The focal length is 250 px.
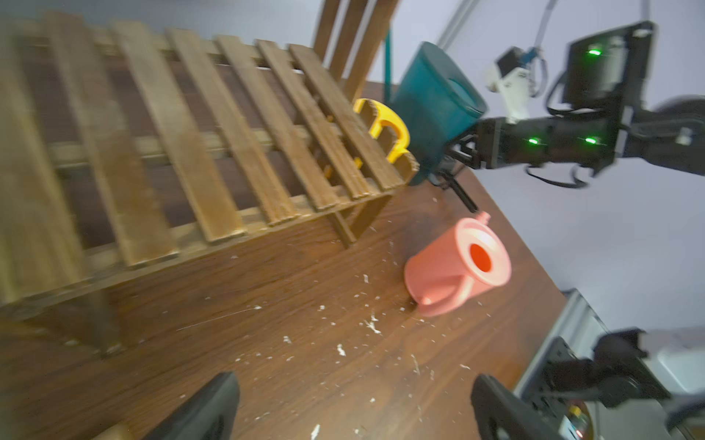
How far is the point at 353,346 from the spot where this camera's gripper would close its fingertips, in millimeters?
250

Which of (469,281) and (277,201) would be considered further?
(469,281)

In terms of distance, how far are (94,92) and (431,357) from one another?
0.44 m

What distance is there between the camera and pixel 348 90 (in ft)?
0.96

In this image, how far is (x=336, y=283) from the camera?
1.215ft

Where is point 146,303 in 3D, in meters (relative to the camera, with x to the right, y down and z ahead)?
(-0.216, 0.063, 0.259)

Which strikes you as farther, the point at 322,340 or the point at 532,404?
the point at 532,404

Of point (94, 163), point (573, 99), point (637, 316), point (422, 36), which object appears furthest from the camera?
point (422, 36)

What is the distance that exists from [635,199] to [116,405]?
0.88 metres

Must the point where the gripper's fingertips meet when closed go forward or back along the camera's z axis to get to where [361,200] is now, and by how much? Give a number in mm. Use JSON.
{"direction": "forward", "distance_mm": 154}

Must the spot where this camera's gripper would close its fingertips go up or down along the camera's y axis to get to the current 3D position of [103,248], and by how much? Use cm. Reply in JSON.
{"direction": "up", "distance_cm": 4.6}

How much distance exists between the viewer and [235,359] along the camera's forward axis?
0.27m

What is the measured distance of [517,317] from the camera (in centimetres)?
49.2

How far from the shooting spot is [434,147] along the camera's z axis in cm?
45.1

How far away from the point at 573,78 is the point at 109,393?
1.835 ft

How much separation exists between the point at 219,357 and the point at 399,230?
13.34 inches

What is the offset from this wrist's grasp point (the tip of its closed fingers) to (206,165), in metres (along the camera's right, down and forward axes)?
(-0.109, -0.101, 0.089)

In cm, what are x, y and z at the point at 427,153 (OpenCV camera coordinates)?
(14.1, -15.0, 46.3)

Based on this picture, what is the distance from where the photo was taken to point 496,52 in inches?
25.86

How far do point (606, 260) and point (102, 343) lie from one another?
34.89 inches

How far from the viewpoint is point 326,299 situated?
34.9cm

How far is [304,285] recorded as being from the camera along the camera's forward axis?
0.35 m

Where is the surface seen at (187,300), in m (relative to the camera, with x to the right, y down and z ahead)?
(-0.184, 0.065, 0.276)

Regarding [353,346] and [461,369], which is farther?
[461,369]

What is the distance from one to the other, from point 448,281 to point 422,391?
144 millimetres

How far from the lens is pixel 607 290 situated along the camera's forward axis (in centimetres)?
58.6

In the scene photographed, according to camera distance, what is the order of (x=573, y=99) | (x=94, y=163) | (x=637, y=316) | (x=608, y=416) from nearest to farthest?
(x=94, y=163), (x=573, y=99), (x=608, y=416), (x=637, y=316)
